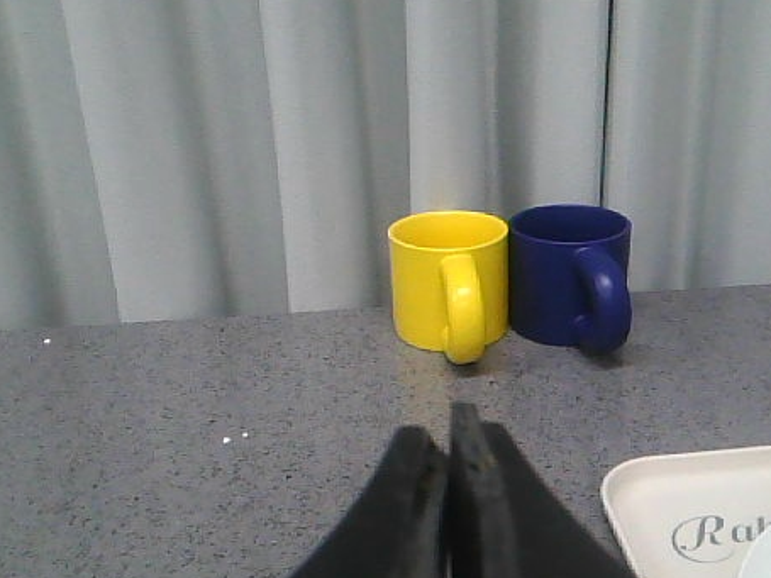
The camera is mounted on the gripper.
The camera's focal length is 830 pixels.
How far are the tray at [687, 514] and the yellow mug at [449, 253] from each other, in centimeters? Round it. 23 centimeters
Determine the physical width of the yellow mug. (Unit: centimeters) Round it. 8 centimeters
